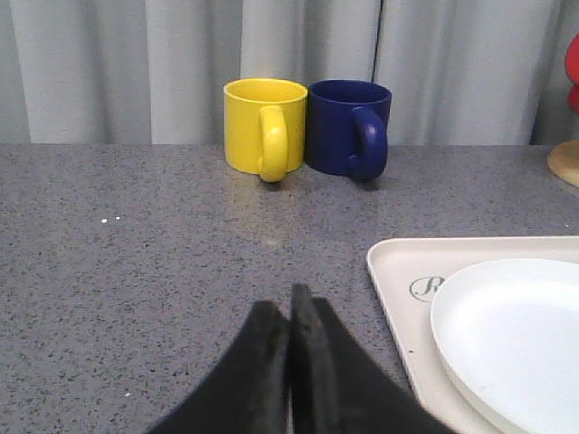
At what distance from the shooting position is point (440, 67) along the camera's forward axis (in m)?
0.663

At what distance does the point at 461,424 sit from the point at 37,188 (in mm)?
438

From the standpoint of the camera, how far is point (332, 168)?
0.603 metres

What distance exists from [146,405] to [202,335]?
0.207 ft

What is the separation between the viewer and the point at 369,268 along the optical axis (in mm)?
429

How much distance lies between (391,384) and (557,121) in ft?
2.356

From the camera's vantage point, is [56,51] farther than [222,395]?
Yes

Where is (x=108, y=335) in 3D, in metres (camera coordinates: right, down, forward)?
(-0.117, 0.077, 0.370)

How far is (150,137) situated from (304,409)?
2.046 ft

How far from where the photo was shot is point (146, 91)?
2.161 feet

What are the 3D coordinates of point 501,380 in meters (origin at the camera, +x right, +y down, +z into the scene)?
(0.127, 0.098, 0.346)

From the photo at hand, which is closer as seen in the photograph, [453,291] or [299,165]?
[453,291]

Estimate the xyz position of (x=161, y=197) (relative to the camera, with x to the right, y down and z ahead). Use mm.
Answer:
(-123, -18, 546)

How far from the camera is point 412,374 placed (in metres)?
0.336

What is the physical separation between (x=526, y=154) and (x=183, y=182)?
15.71 inches

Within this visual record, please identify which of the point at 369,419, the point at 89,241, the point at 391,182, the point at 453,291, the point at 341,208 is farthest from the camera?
the point at 391,182

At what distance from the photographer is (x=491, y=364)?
14.07 inches

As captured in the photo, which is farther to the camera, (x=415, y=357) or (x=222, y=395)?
(x=415, y=357)

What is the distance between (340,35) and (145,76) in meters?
0.225

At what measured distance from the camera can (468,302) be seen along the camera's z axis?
1.327 ft

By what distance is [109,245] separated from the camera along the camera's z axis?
468 mm

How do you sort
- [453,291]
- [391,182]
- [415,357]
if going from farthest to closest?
[391,182] > [453,291] > [415,357]

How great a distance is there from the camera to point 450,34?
2.111 ft
